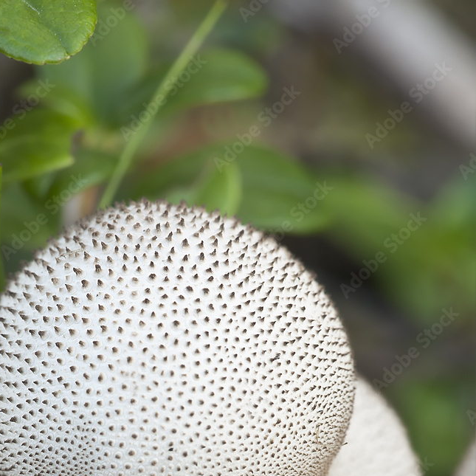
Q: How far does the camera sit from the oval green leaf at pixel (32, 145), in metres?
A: 0.131 m.
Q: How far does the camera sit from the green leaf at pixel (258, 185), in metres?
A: 0.153 m.
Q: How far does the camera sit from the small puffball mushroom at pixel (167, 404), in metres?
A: 0.105 m.
